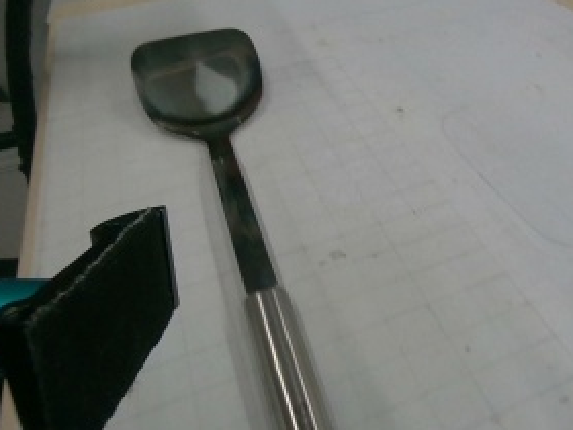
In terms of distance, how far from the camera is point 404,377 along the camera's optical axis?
0.199m

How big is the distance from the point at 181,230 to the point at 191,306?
5.5 centimetres

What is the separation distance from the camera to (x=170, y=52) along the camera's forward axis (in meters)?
0.353

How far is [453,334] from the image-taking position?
0.684 feet

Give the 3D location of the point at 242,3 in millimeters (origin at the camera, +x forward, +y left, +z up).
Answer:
(496, 48, 235)

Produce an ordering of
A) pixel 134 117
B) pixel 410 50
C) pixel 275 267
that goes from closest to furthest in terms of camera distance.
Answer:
1. pixel 275 267
2. pixel 134 117
3. pixel 410 50

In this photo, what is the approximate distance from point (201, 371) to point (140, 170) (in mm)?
157

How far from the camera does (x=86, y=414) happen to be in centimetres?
6.7

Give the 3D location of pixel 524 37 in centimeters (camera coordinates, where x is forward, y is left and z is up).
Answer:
(39.3, -22.6, 16.8)

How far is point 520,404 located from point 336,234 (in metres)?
0.126

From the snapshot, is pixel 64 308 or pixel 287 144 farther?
pixel 287 144

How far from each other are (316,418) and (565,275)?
0.149 meters

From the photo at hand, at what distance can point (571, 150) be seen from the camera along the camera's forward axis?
0.932 feet

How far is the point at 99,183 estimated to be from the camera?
1.024 feet

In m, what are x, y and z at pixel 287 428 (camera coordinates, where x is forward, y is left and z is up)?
(0.185, -0.001, -0.087)

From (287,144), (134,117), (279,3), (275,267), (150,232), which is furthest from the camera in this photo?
(279,3)

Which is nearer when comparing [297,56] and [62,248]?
[62,248]

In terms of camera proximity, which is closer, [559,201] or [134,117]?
[559,201]

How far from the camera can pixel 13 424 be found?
210 millimetres

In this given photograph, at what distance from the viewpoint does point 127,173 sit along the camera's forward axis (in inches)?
12.42

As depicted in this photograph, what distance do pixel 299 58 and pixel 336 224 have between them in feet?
0.663

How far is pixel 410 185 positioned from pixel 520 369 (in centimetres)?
12.7

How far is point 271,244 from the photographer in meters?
0.259
